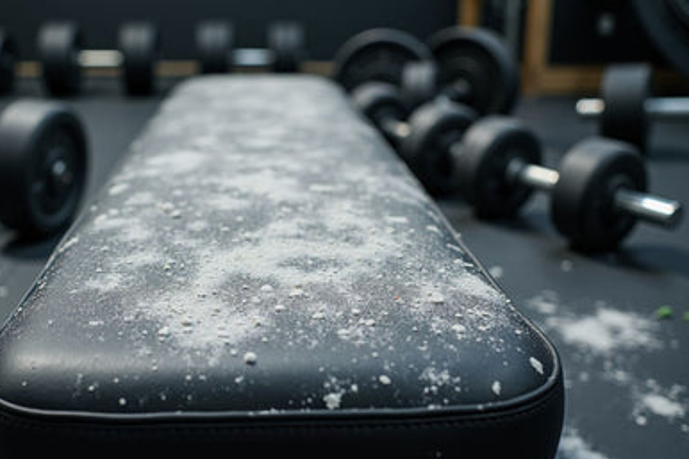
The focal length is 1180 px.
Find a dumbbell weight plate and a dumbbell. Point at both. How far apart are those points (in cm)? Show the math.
Dumbbell weight plate: pixel (36, 166), depth ≈ 168.4 cm
Dumbbell: pixel (572, 188), depth ≈ 161.9 cm
Offset across the image ≈ 74.8 cm
Depth offset = 168.4 − 161.9 = 6.5 cm
Distance = √(offset across the image² + depth offset²) = √(74.8² + 6.5²) = 75.1 cm
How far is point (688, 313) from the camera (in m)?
1.470
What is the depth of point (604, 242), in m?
1.659
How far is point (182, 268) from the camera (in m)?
1.122
